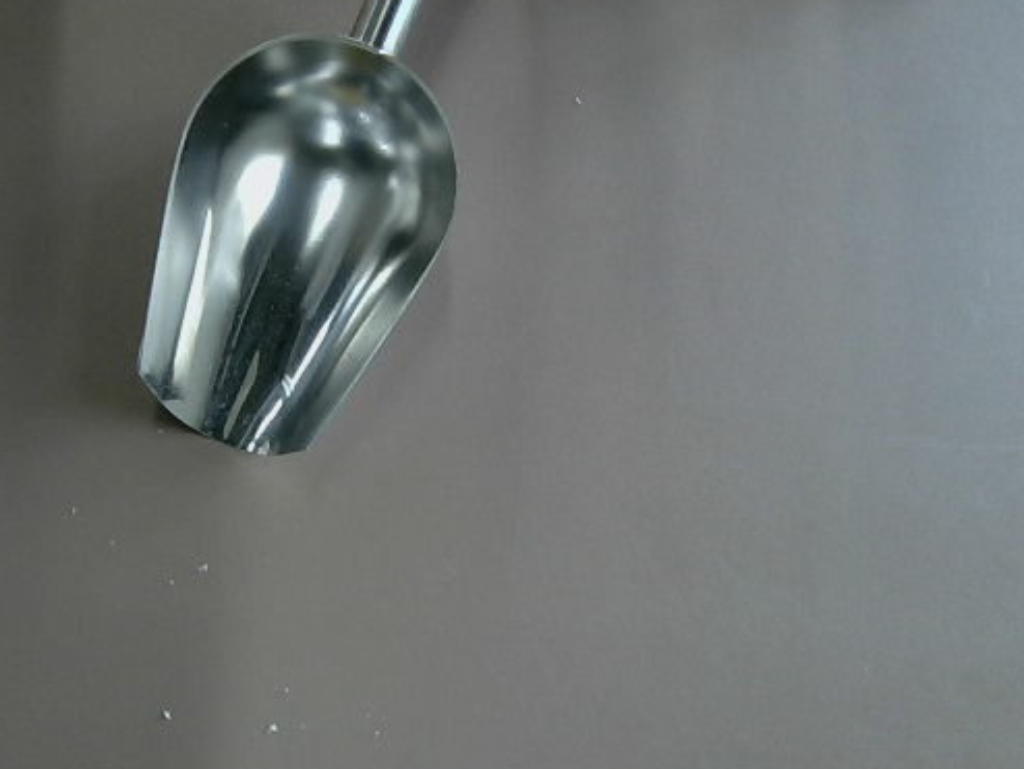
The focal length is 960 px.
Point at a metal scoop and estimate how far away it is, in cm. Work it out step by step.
Position in the image: (311, 204)
Edges: (183, 142), (452, 199)
Size in pixels = sqrt((452 - 183)**2 + (199 - 142)**2) = 275 px
Actual size ~ 9.5 cm
Depth = focal length * actual size / size in pixels = 960 * 9.5 / 275 = 33.2 cm
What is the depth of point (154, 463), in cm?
36.0
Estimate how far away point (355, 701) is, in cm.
35.5
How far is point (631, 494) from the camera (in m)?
0.361
